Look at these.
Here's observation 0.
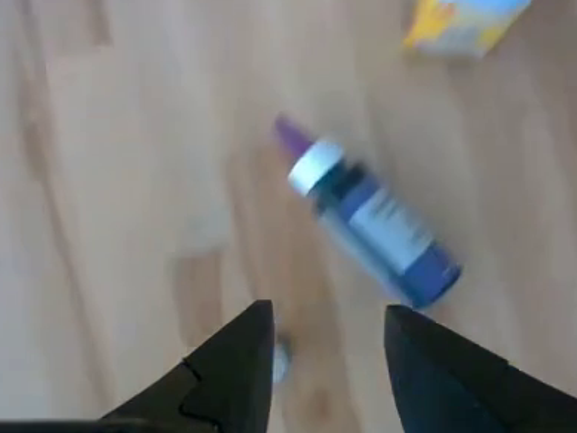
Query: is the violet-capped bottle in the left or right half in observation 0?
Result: right
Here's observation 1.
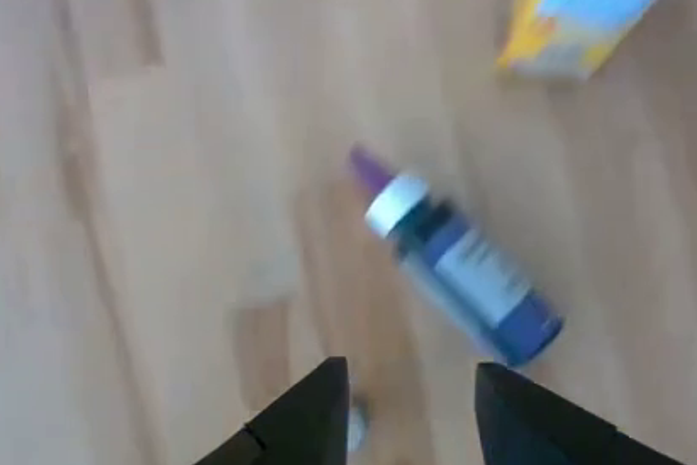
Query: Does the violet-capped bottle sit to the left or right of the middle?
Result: right
